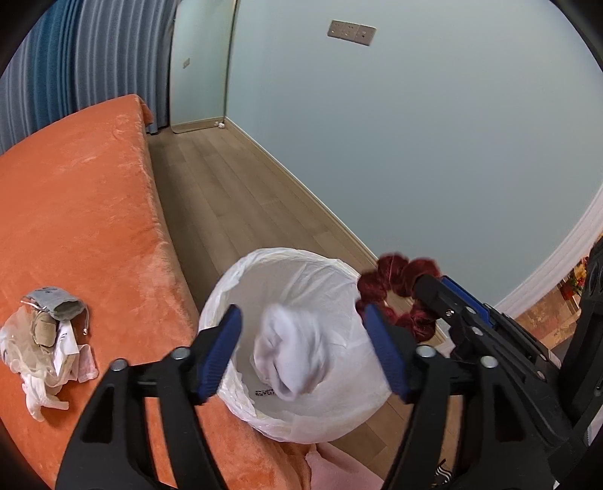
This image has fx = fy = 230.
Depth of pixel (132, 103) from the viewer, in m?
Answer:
About 0.746 m
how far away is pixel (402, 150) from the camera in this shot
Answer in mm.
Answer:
About 752 mm
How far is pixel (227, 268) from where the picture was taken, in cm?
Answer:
About 88.5 cm
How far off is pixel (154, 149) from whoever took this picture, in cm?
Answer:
About 133.2 cm
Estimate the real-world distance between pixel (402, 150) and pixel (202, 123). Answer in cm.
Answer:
About 170.6 cm
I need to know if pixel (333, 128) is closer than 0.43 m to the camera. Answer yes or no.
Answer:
No
